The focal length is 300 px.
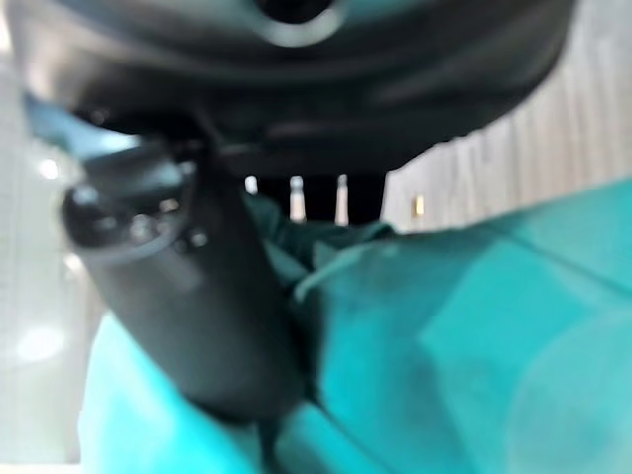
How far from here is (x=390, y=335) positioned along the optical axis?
73 mm

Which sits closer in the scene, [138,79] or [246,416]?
[138,79]

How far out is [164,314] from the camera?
6.1 centimetres

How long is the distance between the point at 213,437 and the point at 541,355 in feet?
0.25

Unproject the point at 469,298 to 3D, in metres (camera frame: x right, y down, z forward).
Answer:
(0.036, 0.012, 0.069)

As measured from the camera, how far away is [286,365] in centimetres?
7.6

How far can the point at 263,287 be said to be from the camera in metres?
0.07

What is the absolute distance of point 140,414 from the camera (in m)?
0.08

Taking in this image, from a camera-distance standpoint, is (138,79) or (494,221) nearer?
(138,79)

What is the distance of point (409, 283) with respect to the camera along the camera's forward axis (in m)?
0.07

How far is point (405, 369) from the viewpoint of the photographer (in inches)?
2.72

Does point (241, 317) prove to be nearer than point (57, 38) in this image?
No

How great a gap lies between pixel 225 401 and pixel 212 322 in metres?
0.03

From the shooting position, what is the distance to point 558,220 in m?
0.07

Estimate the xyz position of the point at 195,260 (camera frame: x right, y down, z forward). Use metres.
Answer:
(-0.023, 0.002, 0.057)

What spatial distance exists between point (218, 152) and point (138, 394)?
66 millimetres

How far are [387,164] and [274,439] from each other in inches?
3.03

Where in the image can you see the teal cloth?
(474, 335)
